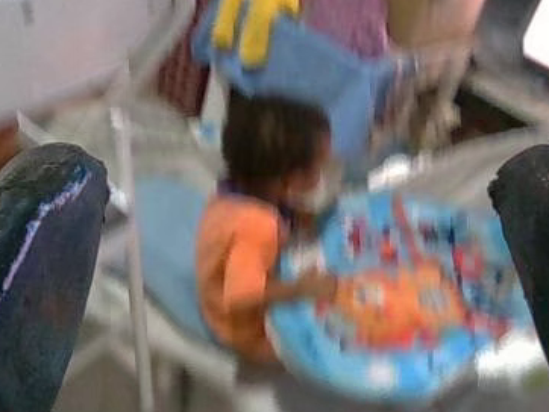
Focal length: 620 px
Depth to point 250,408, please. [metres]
Roughly 1.022 metres from the viewpoint.

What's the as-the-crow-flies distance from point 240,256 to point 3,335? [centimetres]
Best guess: 79.1 centimetres.

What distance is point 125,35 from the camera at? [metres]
Depth: 0.498 metres.

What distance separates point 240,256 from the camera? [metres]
The camera is 0.854 metres from point 240,256.

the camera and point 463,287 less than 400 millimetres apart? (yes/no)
no

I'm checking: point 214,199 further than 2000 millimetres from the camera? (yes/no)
no

